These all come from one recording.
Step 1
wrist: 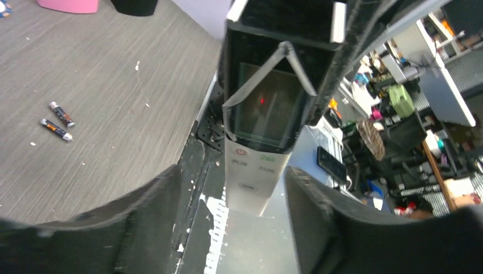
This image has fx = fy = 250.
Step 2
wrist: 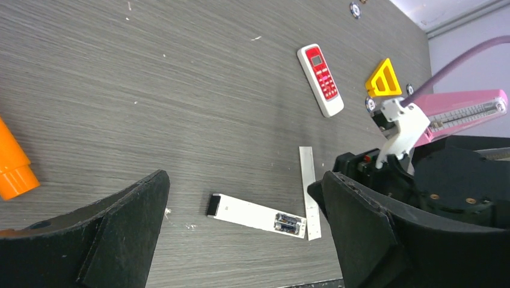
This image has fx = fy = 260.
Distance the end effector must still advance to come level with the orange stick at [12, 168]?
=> About 38 millimeters.
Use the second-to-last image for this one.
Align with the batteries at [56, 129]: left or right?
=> Left.
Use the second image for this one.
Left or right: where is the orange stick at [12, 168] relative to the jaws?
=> Left.
